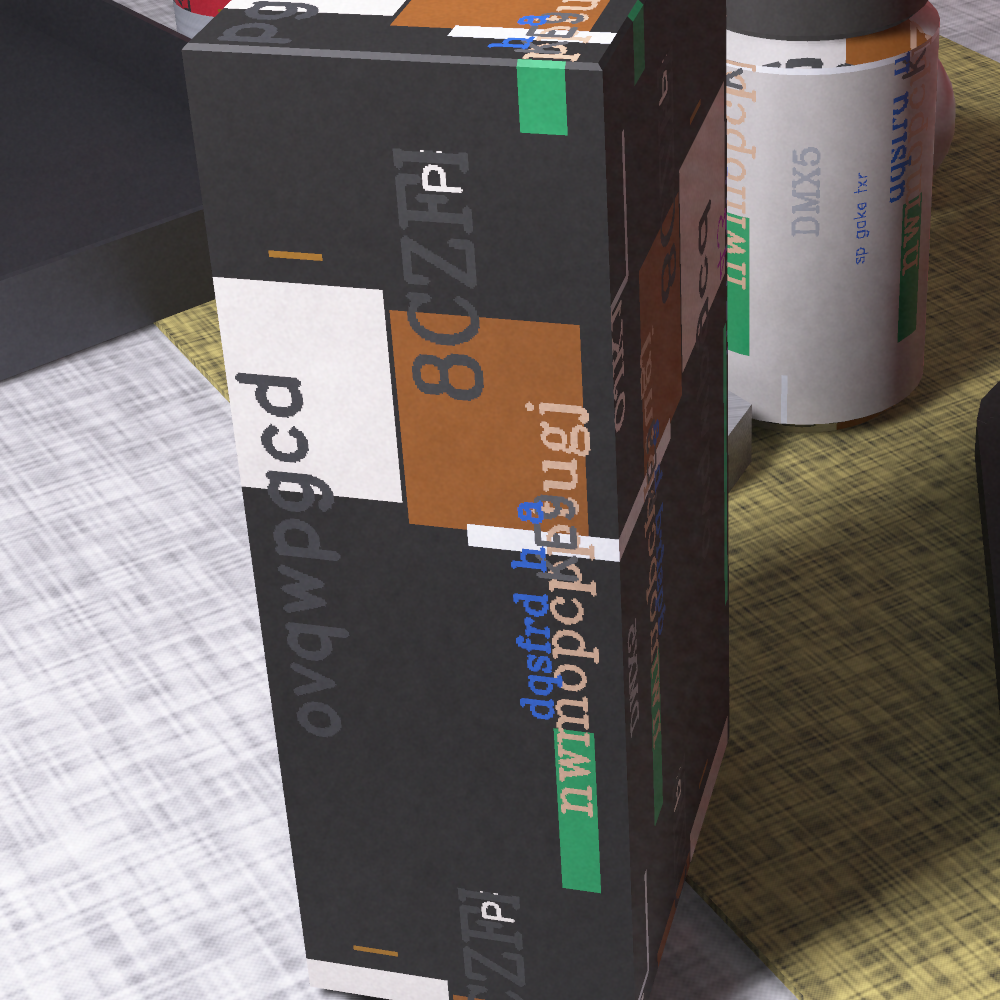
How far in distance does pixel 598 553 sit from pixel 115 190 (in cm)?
41.9

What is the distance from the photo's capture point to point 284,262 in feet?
1.141

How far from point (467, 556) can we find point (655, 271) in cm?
5.4

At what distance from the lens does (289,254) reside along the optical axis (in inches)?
13.65

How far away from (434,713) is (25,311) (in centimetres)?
29.2

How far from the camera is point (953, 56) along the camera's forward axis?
80.4 cm

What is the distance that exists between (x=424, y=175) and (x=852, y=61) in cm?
22.9

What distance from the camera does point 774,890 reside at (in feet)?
1.471

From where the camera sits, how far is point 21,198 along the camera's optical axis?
0.740m

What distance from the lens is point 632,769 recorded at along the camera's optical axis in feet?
1.271

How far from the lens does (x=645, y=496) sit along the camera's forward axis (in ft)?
1.232

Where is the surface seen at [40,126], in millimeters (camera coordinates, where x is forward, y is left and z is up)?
(790, 158, 128)

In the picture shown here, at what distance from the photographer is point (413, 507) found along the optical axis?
1.200 ft

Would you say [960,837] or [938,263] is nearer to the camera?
[960,837]

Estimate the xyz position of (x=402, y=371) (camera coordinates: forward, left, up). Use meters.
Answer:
(0.353, 0.015, 0.020)

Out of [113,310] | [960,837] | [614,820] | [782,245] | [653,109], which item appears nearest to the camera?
[653,109]

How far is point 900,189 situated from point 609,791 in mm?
227

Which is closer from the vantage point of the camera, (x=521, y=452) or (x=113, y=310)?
(x=521, y=452)

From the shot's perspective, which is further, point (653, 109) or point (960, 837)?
point (960, 837)

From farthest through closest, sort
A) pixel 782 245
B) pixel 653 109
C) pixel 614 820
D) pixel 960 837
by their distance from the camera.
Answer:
pixel 782 245 → pixel 960 837 → pixel 614 820 → pixel 653 109

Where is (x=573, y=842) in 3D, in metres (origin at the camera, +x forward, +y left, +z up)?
(0.395, -0.013, -0.059)

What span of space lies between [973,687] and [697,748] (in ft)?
0.267

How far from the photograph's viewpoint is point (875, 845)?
45.8 centimetres
